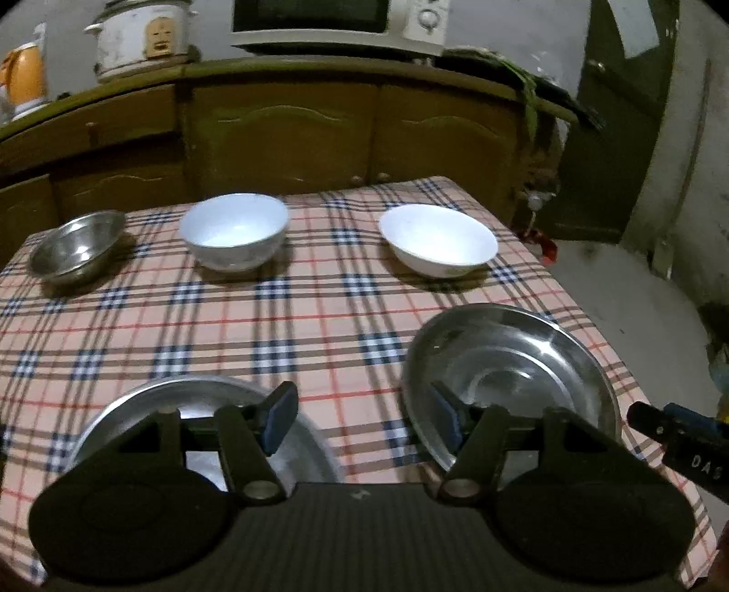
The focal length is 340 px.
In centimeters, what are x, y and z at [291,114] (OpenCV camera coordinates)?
(-13.6, -37.4, 56.0)

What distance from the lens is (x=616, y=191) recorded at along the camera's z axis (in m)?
1.423

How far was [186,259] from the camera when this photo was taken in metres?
0.385

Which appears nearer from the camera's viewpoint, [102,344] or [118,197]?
[102,344]

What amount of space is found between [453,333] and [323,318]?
126 mm

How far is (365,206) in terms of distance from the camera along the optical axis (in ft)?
1.731

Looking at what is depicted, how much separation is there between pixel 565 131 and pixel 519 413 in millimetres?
1431

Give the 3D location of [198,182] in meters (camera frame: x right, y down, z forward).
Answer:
(-0.339, -0.266, 0.609)

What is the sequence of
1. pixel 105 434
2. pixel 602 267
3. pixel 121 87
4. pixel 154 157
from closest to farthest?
pixel 105 434 → pixel 121 87 → pixel 154 157 → pixel 602 267

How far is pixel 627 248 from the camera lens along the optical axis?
1.691m

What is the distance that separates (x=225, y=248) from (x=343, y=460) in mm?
219

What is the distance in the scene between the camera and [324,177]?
654 millimetres

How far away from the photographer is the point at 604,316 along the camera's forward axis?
3.651 ft

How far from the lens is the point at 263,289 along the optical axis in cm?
35.8

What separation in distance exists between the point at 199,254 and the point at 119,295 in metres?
0.126

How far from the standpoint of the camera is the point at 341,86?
0.538 m

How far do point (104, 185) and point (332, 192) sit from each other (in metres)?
0.517

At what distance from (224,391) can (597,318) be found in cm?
132.9

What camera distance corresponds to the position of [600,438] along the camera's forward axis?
69 millimetres

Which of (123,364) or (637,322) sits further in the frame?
(637,322)

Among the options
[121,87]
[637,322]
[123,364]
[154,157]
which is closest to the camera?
[123,364]

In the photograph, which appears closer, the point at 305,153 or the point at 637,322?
the point at 305,153

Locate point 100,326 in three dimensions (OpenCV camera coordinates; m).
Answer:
(-0.282, 0.016, 0.286)
